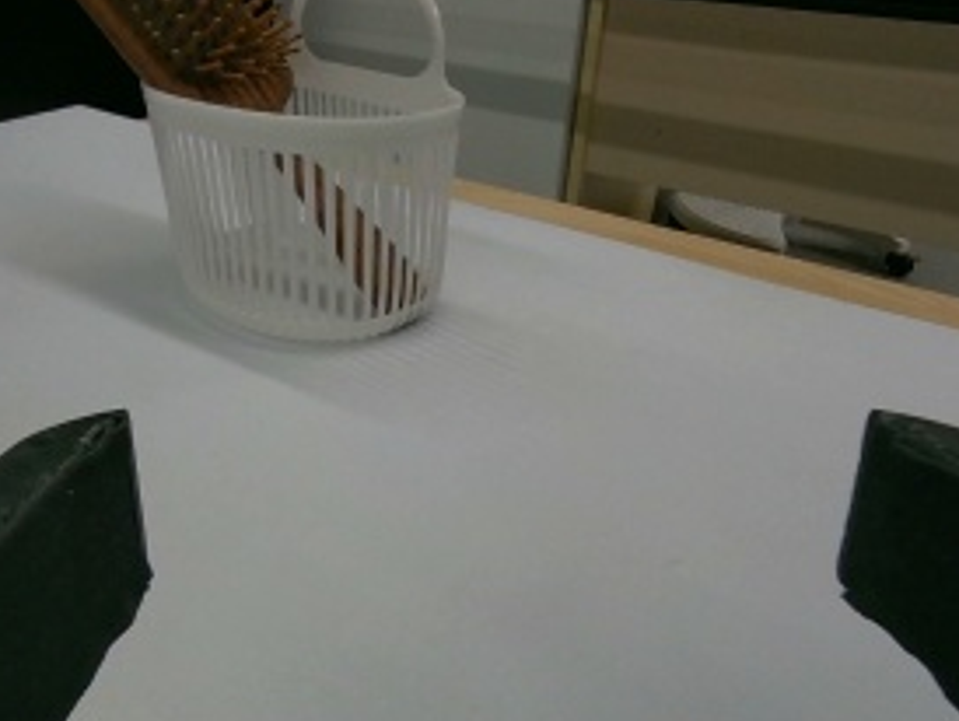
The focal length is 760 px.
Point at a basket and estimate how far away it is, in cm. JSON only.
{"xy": [302, 208], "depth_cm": 28.7}
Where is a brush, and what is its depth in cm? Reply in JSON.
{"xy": [190, 26], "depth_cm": 30.2}
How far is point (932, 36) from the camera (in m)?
1.102
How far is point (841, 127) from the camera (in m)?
1.234
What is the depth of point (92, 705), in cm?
17.8
